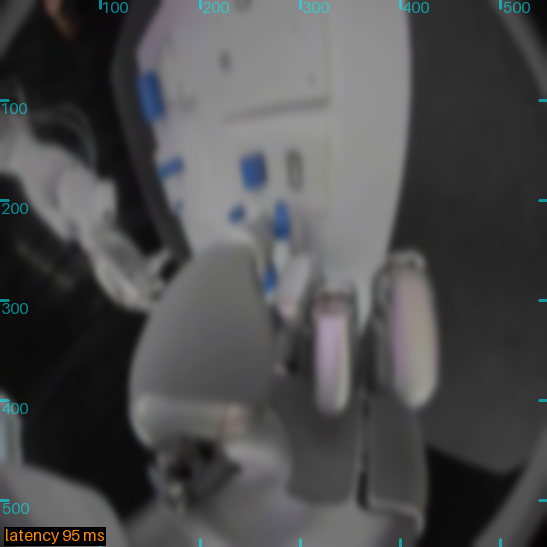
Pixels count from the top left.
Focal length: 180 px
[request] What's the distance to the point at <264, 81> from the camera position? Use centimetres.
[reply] 10.3
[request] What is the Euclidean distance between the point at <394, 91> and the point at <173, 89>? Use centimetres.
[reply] 21.6
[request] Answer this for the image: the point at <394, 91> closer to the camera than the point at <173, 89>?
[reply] yes
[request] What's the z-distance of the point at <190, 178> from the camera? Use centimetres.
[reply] 23.1
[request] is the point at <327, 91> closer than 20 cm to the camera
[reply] yes
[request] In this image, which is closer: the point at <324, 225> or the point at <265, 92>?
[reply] point at <265, 92>
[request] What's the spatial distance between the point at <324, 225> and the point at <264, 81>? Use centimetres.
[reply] 10.5
